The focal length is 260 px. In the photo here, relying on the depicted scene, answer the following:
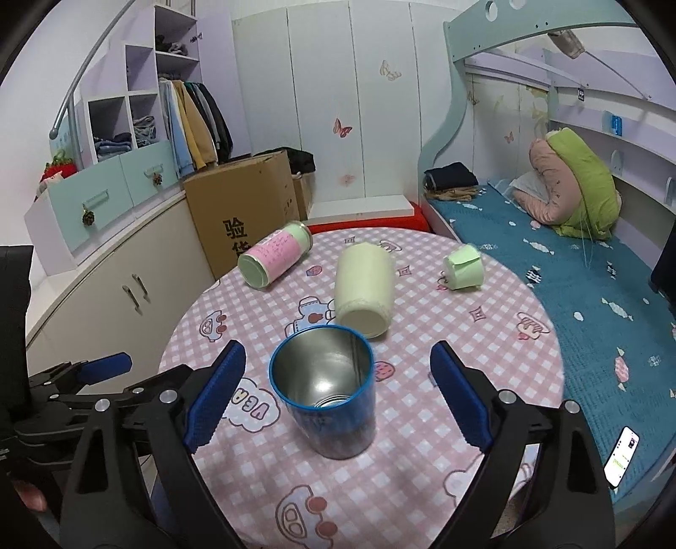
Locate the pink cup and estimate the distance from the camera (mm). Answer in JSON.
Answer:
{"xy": [275, 260], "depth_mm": 410}

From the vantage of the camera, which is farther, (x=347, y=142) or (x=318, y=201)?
(x=318, y=201)

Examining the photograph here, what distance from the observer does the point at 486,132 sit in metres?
1.406

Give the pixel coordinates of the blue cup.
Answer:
(324, 395)

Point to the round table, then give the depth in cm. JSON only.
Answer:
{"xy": [486, 351], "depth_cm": 26.0}

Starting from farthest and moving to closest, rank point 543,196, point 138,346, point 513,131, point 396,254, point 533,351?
point 513,131, point 543,196, point 138,346, point 396,254, point 533,351

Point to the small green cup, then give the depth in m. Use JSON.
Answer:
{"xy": [464, 267], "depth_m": 0.329}

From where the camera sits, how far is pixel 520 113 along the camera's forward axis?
126.8 centimetres

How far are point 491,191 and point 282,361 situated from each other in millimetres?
1892

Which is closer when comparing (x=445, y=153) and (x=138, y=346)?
(x=138, y=346)

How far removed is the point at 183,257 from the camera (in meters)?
1.034

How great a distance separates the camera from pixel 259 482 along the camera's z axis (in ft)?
0.558

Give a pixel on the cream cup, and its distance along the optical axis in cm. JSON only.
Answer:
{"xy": [364, 290], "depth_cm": 28.3}

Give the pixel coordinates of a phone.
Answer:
[622,455]

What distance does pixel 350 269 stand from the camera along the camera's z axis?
0.315 meters

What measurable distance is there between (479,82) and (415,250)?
1.666 metres

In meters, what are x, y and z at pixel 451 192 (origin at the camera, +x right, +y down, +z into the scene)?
(0.691, -0.486, 1.406)

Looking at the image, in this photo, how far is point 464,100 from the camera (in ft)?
4.211

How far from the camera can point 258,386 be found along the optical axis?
0.266 meters

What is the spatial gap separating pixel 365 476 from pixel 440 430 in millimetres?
81

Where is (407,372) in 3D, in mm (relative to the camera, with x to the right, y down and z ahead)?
(76, 107, 259)

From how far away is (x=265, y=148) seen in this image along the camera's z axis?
1557 millimetres

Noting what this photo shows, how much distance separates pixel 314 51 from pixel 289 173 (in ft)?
2.974
